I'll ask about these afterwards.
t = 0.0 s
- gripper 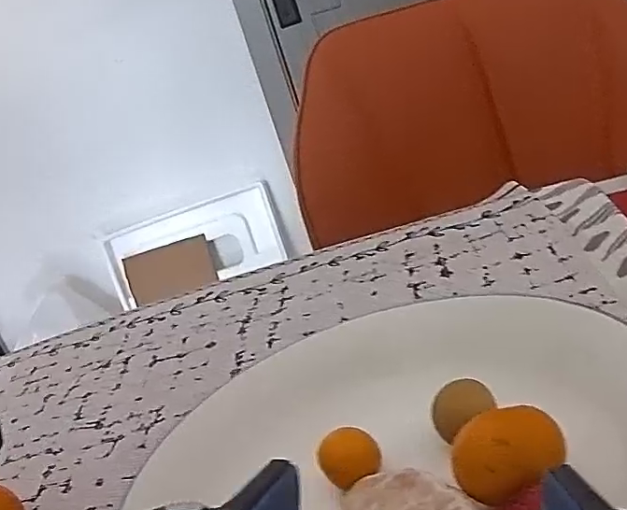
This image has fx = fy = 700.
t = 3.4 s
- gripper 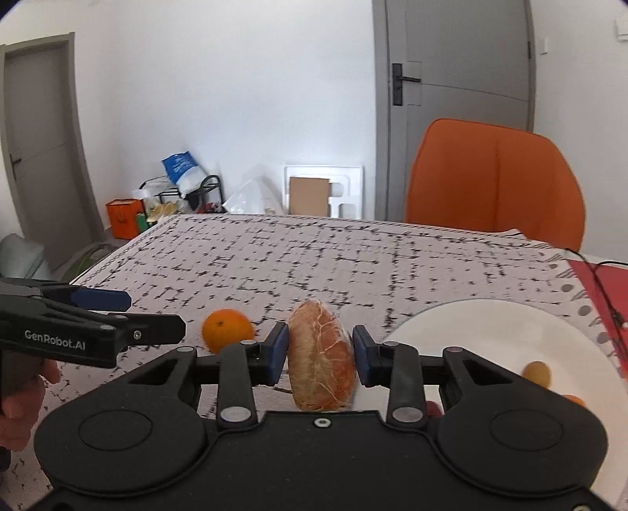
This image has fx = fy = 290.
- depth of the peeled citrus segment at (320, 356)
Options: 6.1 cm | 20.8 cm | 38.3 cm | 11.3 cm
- 11.3 cm
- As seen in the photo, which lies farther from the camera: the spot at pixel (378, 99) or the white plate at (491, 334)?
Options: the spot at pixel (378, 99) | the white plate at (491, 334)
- the spot at pixel (378, 99)
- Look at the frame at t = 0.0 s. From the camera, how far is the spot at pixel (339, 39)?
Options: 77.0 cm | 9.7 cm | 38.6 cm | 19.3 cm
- 77.0 cm
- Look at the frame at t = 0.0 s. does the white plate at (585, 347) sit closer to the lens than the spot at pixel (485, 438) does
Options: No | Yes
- No
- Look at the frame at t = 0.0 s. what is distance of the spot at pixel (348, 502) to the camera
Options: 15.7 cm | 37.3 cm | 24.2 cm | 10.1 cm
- 24.2 cm
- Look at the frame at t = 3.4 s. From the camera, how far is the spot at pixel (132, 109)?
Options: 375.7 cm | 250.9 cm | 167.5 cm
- 167.5 cm
